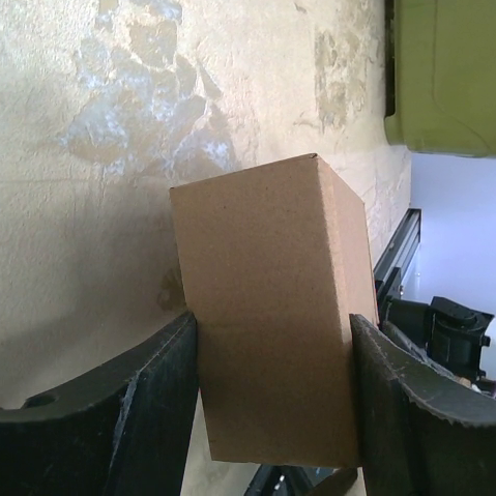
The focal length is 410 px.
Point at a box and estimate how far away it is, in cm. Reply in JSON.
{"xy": [271, 236], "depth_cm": 12.1}
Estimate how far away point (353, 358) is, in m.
0.123
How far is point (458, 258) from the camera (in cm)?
82.3
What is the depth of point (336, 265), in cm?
11.8
